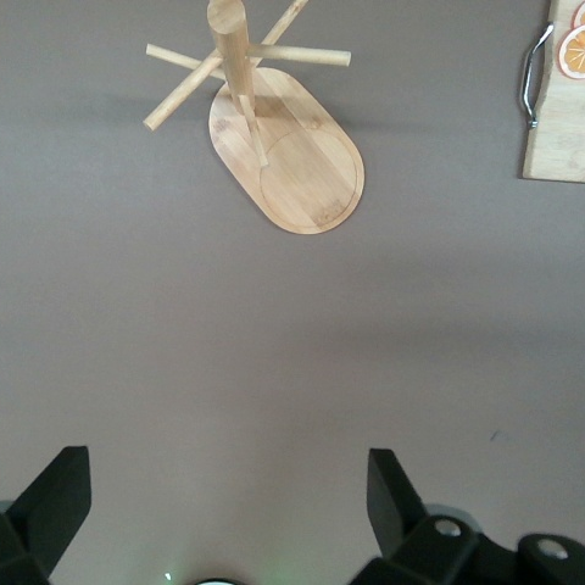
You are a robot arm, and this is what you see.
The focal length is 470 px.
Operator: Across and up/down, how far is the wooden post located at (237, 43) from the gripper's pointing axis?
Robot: left by 0.5cm; up by 21.9cm
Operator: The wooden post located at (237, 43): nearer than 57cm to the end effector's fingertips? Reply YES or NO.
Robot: YES
